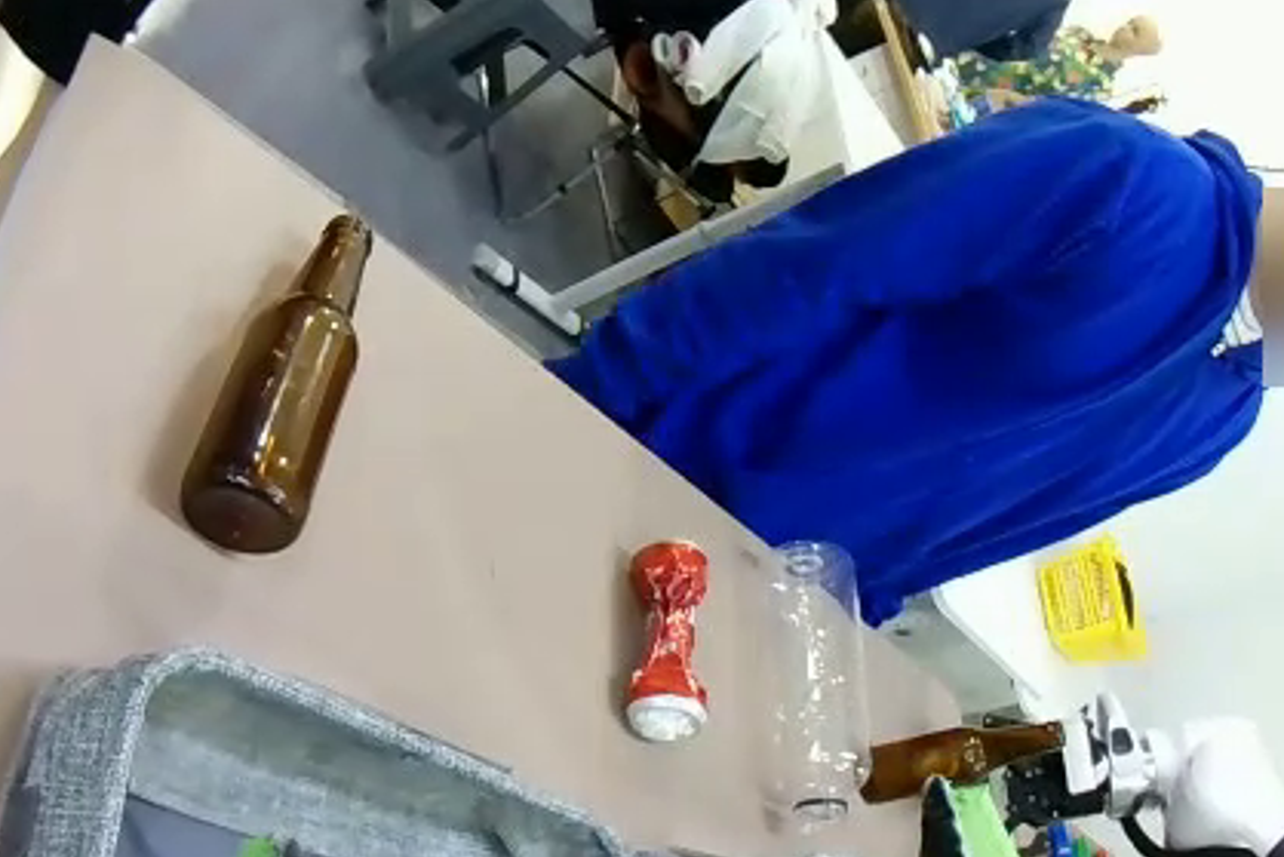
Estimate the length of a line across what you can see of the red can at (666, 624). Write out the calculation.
Physical size ≈ 12.9 cm
Endpoints: (664, 738), (668, 542)
Size in pixels = sqrt((668 - 664)^2 + (738 - 542)^2) = 196 px
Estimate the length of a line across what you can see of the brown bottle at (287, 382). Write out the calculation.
Physical size ≈ 5.0 cm
Endpoints: (235, 365), (340, 400)
Size in pixels = sqrt((340 - 235)^2 + (400 - 365)^2) = 111 px
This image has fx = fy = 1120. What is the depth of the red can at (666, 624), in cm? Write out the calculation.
Depth = focal length * physical size / size in pixels = 1120 * 12.9 / 196 = 73.7 cm
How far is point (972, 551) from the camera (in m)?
1.053
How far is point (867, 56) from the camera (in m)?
3.261
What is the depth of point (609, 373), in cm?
102.7
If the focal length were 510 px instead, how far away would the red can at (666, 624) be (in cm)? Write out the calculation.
Depth = focal length * physical size / size in pixels = 510 * 12.9 / 196 = 33.6 cm
